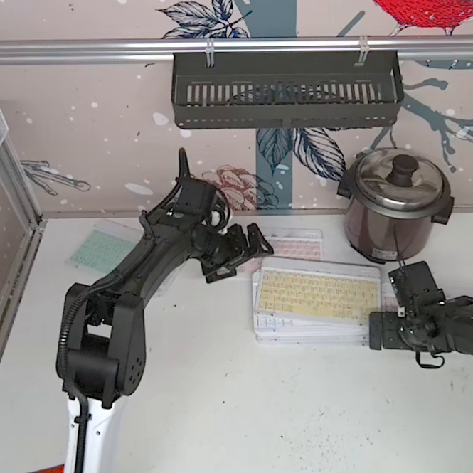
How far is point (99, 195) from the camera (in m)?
1.237
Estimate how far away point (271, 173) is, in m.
1.201
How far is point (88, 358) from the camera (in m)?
0.612
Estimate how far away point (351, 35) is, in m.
0.949
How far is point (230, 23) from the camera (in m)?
0.944
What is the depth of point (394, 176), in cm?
102.7
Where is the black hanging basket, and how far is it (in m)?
(210, 89), 0.955 m
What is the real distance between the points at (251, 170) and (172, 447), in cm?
62.5
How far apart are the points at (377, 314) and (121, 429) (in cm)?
48.3
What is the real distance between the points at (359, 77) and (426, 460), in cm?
67.9
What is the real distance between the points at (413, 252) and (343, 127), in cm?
30.7
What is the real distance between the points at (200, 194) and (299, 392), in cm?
40.1
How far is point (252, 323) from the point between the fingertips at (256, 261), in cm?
12.2
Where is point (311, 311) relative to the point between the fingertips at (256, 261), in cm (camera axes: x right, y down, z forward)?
10.7, 9.8, -0.5
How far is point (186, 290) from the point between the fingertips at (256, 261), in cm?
18.3
